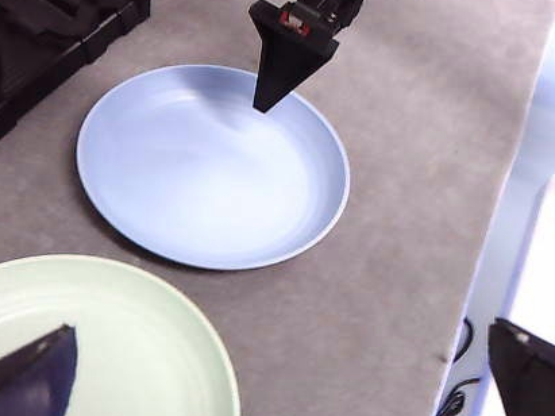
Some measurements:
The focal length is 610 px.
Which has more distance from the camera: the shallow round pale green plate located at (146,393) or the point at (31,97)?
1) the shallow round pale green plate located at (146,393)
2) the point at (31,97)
2
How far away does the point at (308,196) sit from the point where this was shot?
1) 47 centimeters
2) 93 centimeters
1
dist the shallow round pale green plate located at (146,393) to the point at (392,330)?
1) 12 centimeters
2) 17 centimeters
2
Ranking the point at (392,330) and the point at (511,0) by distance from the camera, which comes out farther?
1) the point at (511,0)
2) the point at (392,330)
1
